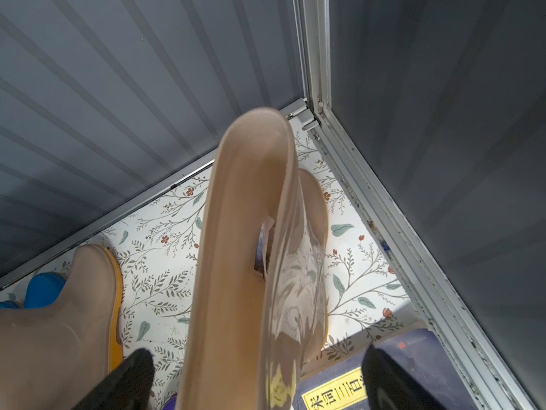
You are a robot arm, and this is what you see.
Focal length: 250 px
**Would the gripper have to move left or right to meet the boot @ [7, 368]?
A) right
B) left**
B)

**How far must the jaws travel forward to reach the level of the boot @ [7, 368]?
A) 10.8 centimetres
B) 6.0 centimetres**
A)

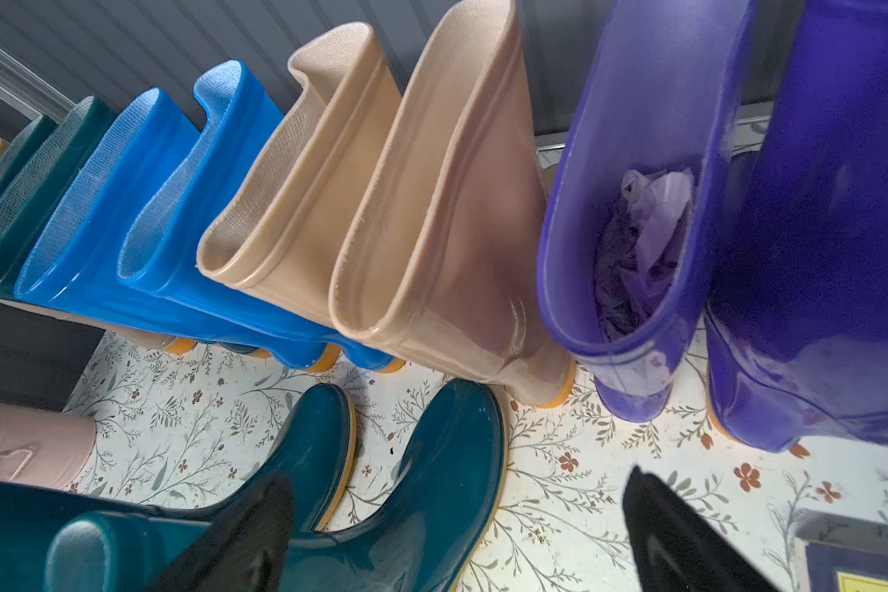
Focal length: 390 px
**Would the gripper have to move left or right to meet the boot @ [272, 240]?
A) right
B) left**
B)

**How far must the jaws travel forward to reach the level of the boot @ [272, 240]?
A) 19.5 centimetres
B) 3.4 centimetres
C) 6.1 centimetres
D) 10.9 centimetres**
D)

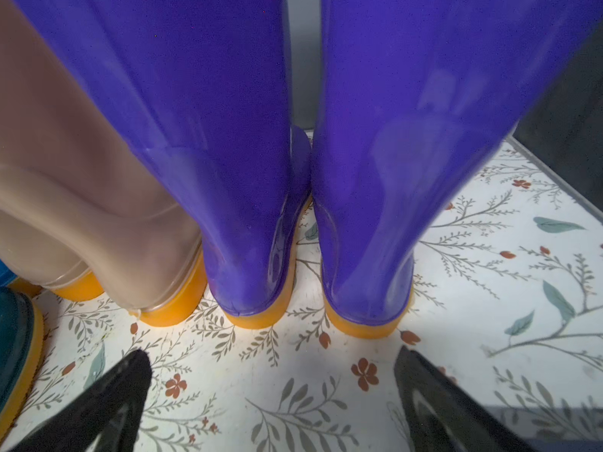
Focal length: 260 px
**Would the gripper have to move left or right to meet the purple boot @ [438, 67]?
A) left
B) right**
B)

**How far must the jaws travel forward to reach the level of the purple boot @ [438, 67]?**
0.8 centimetres

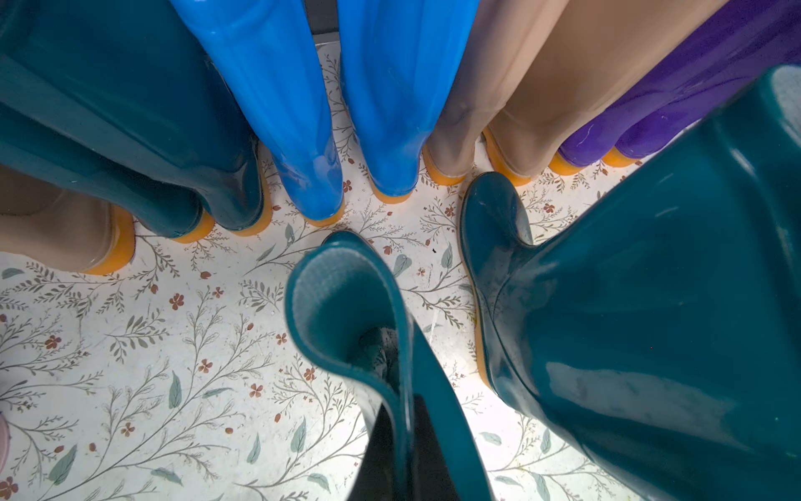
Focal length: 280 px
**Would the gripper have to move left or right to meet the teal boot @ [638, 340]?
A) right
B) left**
A)

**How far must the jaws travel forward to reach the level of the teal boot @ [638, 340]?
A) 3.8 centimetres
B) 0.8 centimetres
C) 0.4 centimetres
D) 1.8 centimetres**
A)

